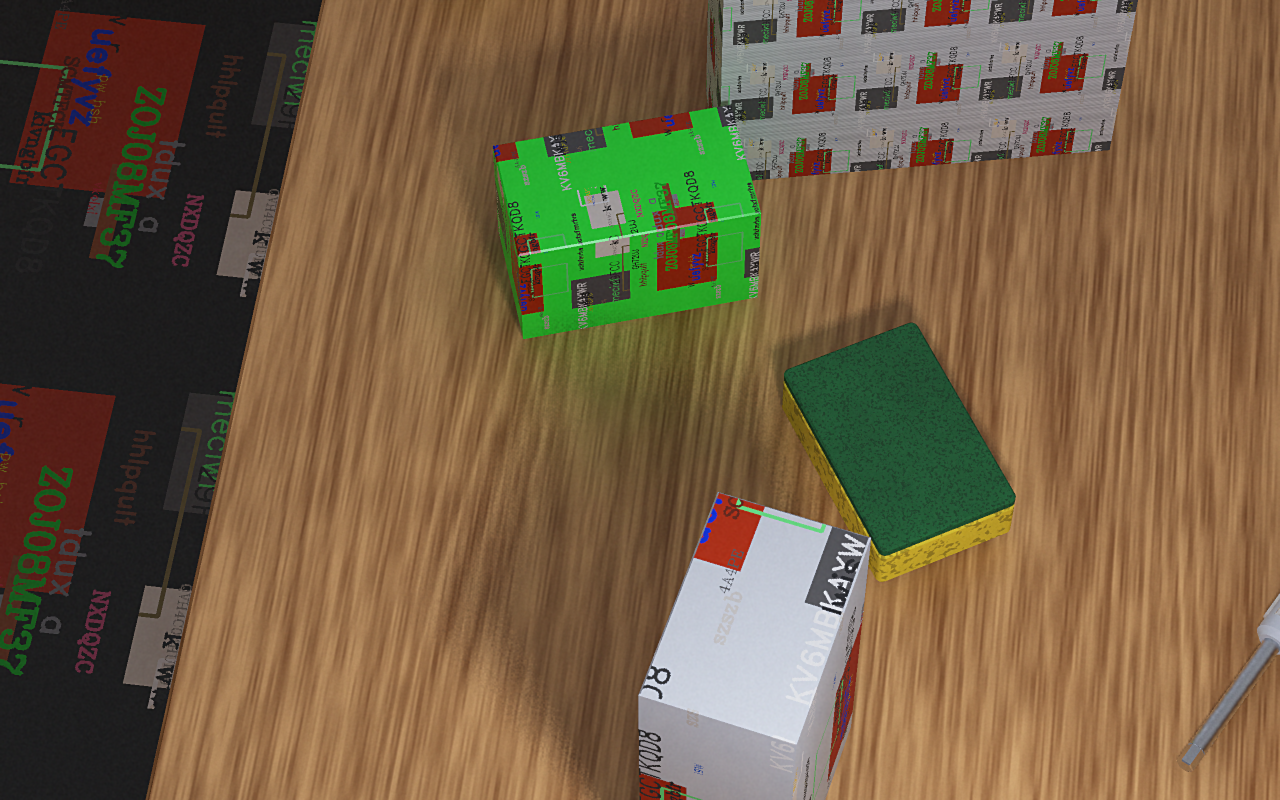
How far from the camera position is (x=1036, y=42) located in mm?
1637

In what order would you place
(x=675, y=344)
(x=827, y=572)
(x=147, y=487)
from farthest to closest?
(x=147, y=487)
(x=675, y=344)
(x=827, y=572)

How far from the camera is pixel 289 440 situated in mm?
1634

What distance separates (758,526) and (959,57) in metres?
0.334

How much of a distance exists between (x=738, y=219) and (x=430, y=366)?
167 millimetres

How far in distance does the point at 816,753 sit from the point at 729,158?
0.324 meters

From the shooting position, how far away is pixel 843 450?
159.2 centimetres

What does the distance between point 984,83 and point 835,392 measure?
0.174m

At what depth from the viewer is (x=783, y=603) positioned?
138.8 centimetres

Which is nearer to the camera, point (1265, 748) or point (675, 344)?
point (1265, 748)

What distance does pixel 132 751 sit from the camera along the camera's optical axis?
245.5 centimetres

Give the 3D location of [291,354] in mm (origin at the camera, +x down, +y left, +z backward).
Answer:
(-22, 168, -1659)

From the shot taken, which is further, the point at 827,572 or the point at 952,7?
the point at 952,7

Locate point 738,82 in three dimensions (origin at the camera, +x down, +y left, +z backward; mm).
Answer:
(-151, -47, -1640)

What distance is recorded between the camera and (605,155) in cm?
163.0

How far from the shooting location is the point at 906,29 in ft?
5.309

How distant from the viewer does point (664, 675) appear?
1.371 m

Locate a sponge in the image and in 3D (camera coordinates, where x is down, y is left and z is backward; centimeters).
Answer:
(898, 451), at (2.4, -11.9, -159.2)
